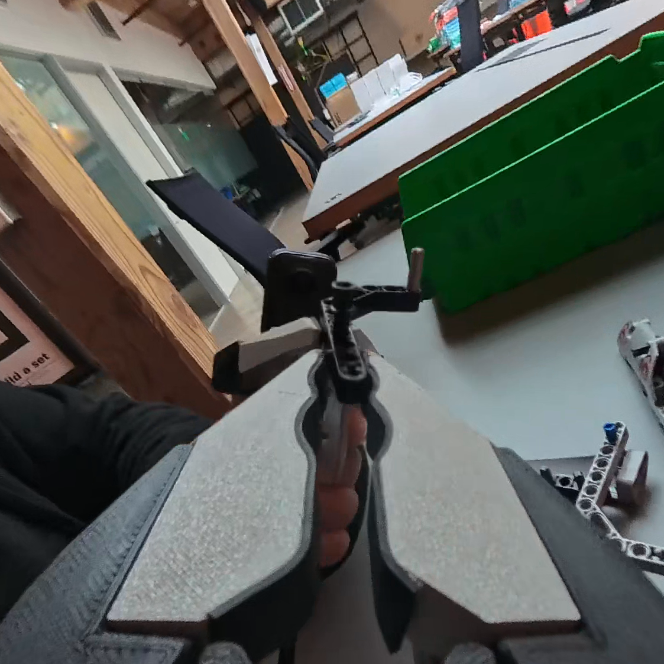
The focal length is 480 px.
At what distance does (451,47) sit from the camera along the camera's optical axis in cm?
534.2

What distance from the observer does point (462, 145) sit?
0.58 m

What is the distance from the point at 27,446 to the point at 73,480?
0.04 meters

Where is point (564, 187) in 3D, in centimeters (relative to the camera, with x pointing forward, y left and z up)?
(39.8, -18.8, 11.1)

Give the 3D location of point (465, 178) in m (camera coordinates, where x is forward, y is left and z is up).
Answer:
(0.592, -0.160, 0.174)

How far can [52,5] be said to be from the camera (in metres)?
4.57

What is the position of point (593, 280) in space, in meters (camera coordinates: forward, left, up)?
(0.387, -0.211, 0.038)

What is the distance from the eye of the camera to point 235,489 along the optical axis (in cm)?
8.2

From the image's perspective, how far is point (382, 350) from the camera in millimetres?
482

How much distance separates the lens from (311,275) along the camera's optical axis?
0.31 meters

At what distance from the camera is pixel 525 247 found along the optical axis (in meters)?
0.42

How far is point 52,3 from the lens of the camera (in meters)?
4.59

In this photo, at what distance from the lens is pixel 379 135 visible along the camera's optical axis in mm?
1552
